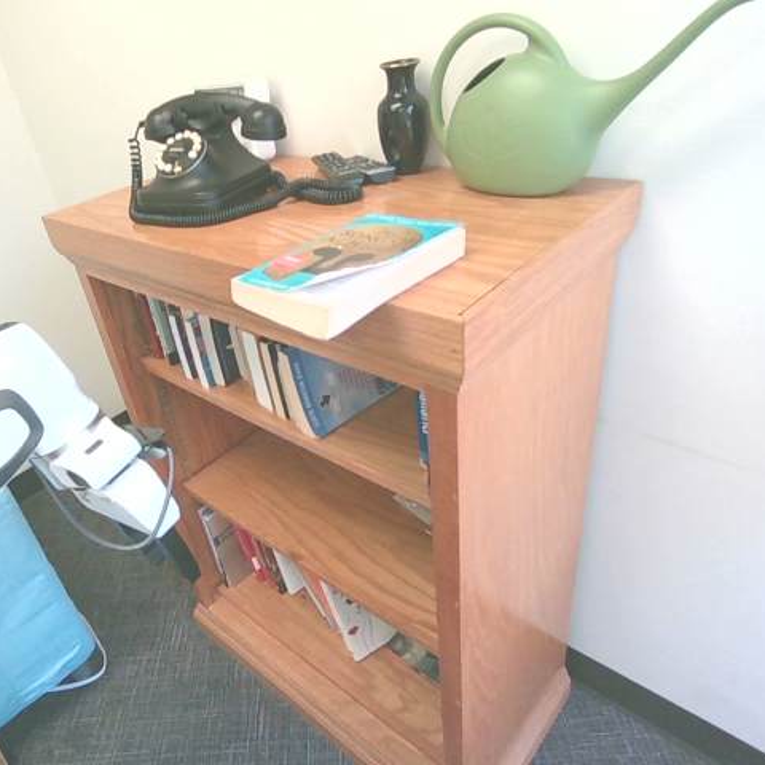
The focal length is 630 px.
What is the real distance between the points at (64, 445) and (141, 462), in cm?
8.0
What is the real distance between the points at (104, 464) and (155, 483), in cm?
5.5
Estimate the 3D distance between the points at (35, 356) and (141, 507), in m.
0.183
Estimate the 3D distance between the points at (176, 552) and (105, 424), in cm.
16.5
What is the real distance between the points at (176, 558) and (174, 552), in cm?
0.9
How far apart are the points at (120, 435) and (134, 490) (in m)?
0.060
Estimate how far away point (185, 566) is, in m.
0.719
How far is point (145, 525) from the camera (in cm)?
63.5
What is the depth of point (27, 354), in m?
0.614
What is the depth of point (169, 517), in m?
0.650
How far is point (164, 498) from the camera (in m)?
0.648
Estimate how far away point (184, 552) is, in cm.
71.4
